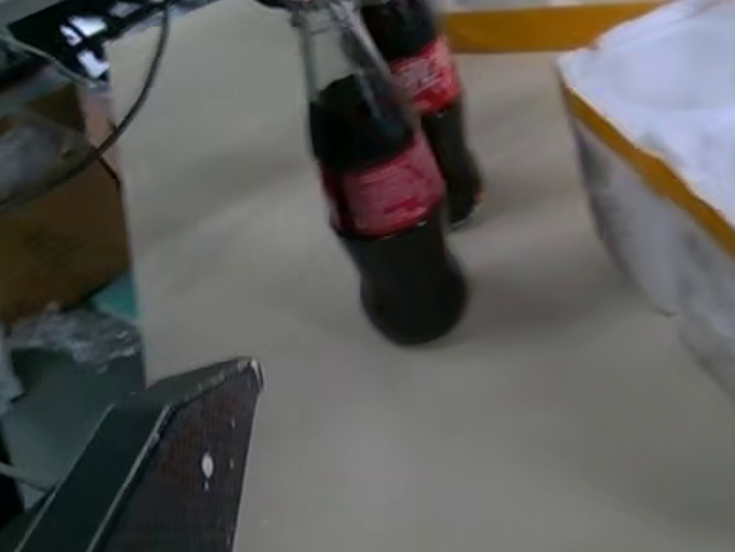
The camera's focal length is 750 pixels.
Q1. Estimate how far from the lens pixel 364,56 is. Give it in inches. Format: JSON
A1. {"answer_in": 12.2}

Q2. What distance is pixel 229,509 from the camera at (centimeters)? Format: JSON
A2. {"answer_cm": 8.8}

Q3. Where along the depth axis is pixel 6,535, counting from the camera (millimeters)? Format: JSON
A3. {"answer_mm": 63}

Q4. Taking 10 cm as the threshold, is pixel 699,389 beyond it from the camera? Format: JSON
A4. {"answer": true}

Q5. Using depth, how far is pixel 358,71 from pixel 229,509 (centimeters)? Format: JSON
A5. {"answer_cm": 24.9}

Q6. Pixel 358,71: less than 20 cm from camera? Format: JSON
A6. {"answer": false}

